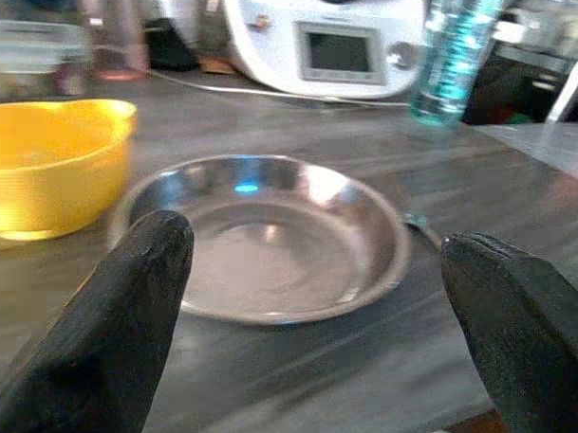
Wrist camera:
[request] If I'm looking through this camera, how far away is the spot at pixel (558,121)?
[reply] 619 millimetres
[request] Which one is closer up, the spot at pixel (258,247) or the spot at pixel (553,371)?
[reply] the spot at pixel (553,371)
[request] Please verify whether the lens is less than 110 millimetres from the spot at pixel (136,423). Answer yes or no.
[reply] yes
[request] How far is the spot at pixel (558,121) located from the spot at pixel (258,247)?
[reply] 624 millimetres
[request] Report the point-to-point distance between the spot at pixel (136,423) and the spot at pixel (553,371).
[reply] 73 millimetres
[request] Camera distance of the spot at pixel (377,133)?
[reply] 456 millimetres
[request] I want to know how far the spot at pixel (334,339) is from the spot at pixel (322,224).
[reply] 92 millimetres
[request] what is distance of the spot at pixel (322,224) to the camera
[reply] 259 millimetres
